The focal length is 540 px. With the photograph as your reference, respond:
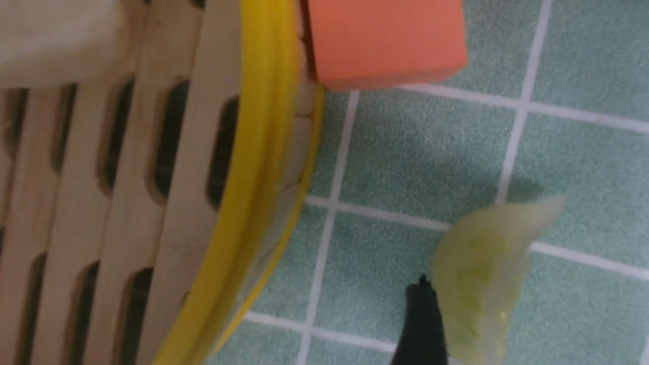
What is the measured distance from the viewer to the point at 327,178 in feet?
0.544

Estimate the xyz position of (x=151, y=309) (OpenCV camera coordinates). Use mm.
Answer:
(-47, 34, 147)

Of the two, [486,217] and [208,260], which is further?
[486,217]

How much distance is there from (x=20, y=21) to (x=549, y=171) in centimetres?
14.3

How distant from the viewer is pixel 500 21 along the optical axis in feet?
0.517

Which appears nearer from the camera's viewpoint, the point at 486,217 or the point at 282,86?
the point at 282,86

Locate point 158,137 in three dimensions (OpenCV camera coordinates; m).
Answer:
(-0.045, -0.012, 0.148)

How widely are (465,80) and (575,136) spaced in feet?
0.117

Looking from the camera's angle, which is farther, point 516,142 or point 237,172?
point 516,142

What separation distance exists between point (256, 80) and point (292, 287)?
8.6 centimetres

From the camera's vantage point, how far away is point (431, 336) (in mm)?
92

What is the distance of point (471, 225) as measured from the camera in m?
0.153

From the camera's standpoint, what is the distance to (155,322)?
147 mm

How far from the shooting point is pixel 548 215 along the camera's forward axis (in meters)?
0.157

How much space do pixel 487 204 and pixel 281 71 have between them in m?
0.084

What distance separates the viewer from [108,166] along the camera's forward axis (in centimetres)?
15.2

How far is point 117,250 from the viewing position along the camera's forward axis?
150 millimetres

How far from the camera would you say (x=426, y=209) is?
16.3 centimetres

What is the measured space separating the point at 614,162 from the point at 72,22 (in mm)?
146

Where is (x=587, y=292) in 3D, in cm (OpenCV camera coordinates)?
(7.8, 3.2, 15.8)
